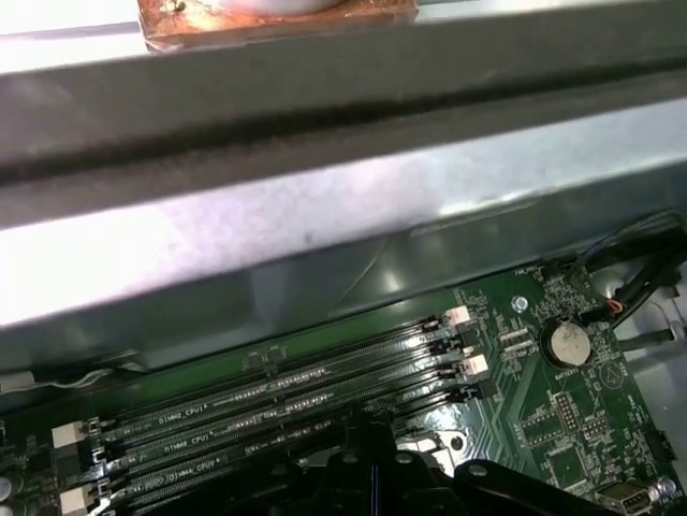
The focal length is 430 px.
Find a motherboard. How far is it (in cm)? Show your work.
Pixel: (492, 368)
Opposite edges: (79, 390), (638, 390)
Apparent size = 638 − 79 = 559 px
Actual size ≈ 24.2 cm
Depth = focal length × actual size / apparent size = 430 × 24.2 / 559 = 18.6 cm
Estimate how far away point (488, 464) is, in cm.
10.6
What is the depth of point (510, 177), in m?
0.038
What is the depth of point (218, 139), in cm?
3.3
